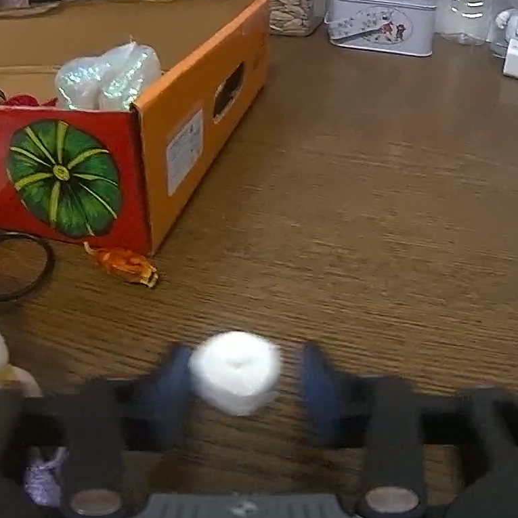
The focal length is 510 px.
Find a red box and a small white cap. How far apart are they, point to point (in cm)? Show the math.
Red box: at (86, 156), depth ≈ 19.4 cm
Small white cap: at (238, 369), depth ≈ 14.2 cm
Gap across the image ≈ 9.3 cm
Depth gap = 19.4 - 14.2 = 5.2 cm
Total distance = sqrt(gap across the image^2 + depth gap^2) = sqrt(9.3^2 + 5.2^2) = 10.7 cm
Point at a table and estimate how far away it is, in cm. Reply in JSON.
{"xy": [451, 211], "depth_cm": 24.9}
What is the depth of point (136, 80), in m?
0.275
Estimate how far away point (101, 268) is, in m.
0.214
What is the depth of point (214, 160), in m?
0.294
